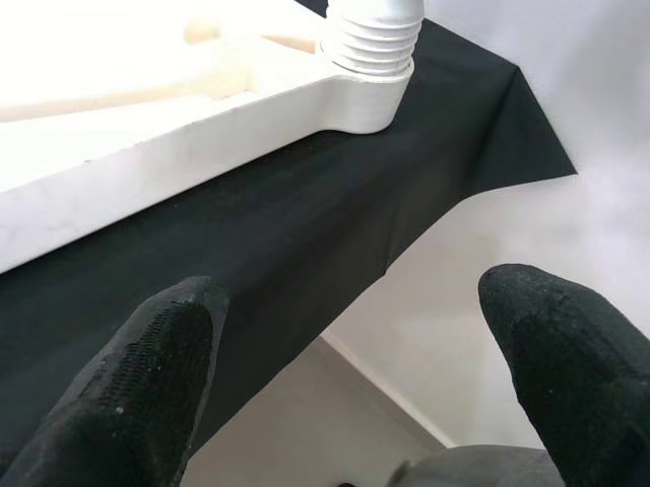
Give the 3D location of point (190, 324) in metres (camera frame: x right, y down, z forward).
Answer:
(-0.027, 0.016, 0.080)

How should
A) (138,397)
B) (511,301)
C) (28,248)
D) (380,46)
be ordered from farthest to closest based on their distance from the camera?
(380,46), (28,248), (511,301), (138,397)

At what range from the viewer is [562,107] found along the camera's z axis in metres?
0.366

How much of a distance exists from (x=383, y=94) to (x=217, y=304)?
0.191 m

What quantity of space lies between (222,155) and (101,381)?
158 millimetres

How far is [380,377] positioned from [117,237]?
77.2cm

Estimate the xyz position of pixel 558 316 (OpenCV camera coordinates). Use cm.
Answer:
(4.1, 1.3, 7.5)

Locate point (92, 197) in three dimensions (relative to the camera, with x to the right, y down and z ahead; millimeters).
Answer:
(-94, -18, 164)

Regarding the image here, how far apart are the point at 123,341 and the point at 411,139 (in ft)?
0.809

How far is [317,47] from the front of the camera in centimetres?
24.5

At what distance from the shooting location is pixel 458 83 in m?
0.339

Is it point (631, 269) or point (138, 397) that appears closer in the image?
point (138, 397)

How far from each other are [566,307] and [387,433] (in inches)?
33.96

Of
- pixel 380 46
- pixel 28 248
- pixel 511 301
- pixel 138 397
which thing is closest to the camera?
pixel 138 397

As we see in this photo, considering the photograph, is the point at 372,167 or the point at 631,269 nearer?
the point at 372,167

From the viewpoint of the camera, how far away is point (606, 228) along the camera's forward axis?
0.403m

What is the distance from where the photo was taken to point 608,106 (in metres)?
0.345

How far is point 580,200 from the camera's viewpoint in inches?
15.86

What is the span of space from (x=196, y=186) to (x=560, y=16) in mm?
318

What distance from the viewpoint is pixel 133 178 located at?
0.569ft

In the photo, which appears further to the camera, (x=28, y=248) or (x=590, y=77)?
(x=590, y=77)

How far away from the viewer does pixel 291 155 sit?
0.802 ft

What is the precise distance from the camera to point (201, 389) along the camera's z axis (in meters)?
0.085
